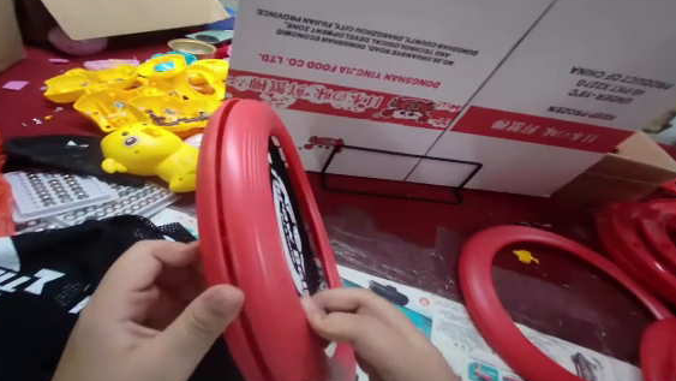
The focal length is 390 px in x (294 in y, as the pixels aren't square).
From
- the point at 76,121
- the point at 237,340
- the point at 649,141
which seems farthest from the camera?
the point at 649,141

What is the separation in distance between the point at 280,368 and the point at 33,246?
0.29 metres

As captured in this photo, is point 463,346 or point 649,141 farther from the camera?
point 649,141

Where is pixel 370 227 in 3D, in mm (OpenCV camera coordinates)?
(44, 64, 554)

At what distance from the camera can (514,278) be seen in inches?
21.98

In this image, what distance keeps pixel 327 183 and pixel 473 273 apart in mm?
252

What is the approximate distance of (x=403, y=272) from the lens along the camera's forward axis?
506mm

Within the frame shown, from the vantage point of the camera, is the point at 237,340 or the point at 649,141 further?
the point at 649,141

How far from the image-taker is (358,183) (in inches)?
24.47

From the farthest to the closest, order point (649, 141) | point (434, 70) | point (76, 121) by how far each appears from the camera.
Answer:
point (649, 141) > point (76, 121) > point (434, 70)

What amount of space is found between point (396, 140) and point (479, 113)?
0.12m

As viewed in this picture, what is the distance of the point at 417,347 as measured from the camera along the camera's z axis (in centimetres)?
20.3

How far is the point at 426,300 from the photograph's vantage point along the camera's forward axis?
1.583 ft

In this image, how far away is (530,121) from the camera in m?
0.54

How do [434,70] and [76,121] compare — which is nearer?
[434,70]

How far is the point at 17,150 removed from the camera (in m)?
0.45

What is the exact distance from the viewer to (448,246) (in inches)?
22.22

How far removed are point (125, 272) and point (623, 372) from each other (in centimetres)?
55.5

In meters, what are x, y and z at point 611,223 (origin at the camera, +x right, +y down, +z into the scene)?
(0.419, 0.063, 0.635)

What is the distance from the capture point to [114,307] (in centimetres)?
17.4

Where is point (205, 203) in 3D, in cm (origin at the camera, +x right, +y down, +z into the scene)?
(-6.6, 0.8, 19.2)

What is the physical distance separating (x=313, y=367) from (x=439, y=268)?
346mm

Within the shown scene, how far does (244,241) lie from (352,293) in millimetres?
78
